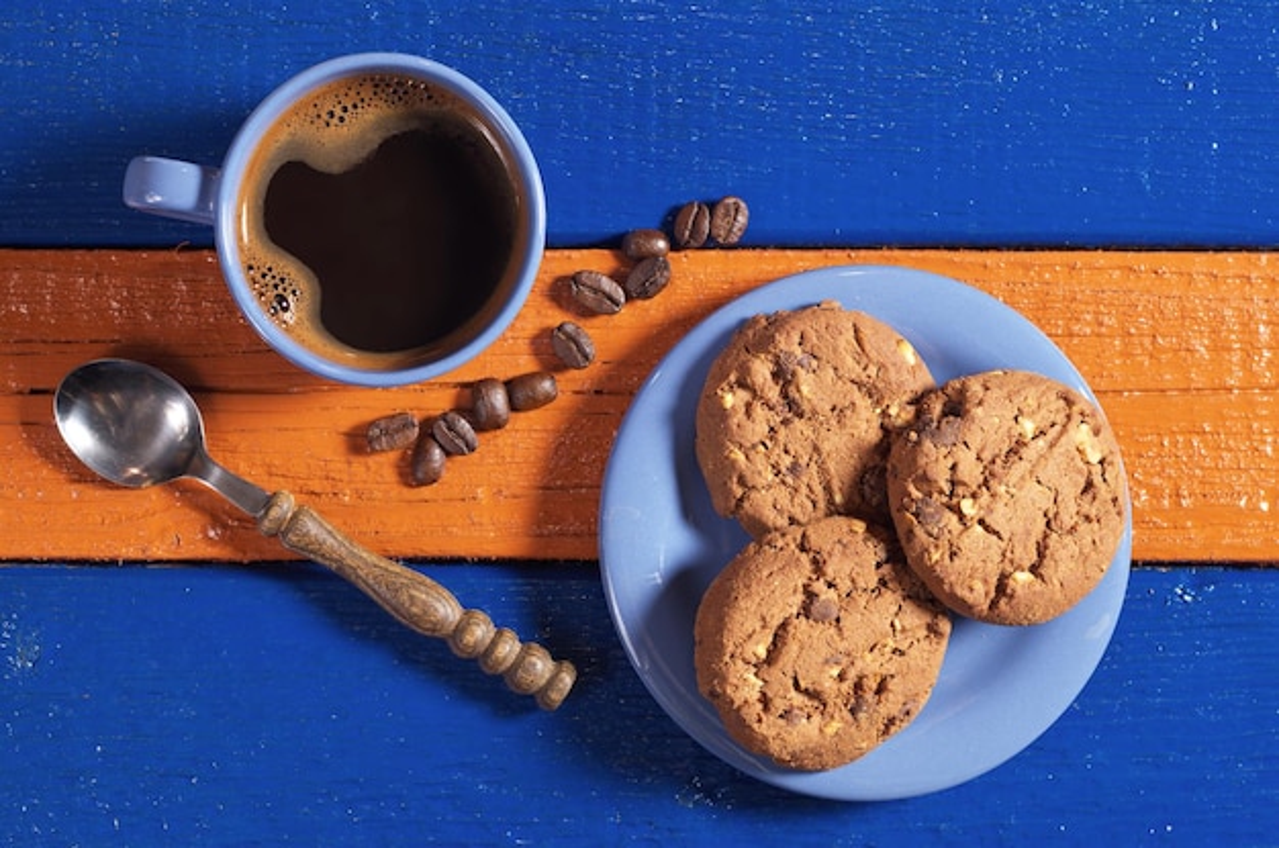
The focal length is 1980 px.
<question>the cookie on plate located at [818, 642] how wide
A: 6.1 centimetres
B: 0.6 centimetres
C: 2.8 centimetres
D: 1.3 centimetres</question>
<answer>A: 6.1 centimetres</answer>
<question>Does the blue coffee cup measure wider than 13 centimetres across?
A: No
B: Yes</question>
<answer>A: No</answer>
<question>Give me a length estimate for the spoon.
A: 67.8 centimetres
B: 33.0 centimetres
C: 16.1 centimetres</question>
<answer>C: 16.1 centimetres</answer>
